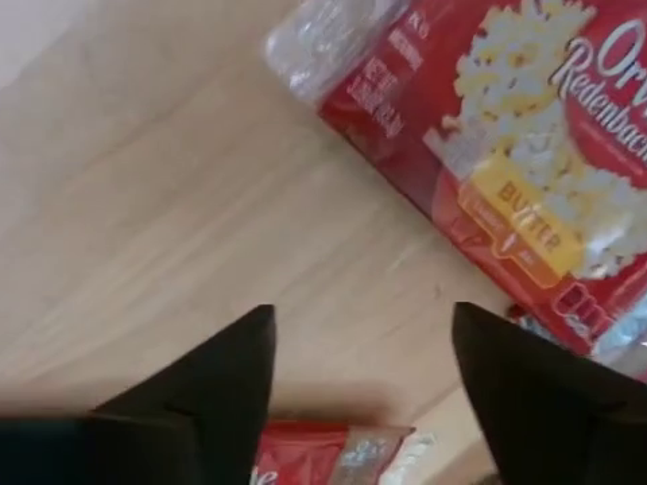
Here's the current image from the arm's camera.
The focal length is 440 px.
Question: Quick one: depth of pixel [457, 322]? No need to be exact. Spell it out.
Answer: ten centimetres

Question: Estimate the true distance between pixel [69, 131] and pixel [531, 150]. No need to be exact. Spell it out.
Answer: thirteen centimetres

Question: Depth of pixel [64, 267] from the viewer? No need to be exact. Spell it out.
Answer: twelve centimetres

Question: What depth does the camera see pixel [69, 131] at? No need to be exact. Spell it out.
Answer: eleven centimetres

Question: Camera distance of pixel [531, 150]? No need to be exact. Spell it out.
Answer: fourteen centimetres

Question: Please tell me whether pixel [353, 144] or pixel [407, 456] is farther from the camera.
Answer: pixel [407, 456]

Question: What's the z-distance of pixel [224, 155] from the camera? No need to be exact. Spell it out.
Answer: twelve centimetres

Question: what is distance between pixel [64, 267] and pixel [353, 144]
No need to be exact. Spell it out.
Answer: nine centimetres

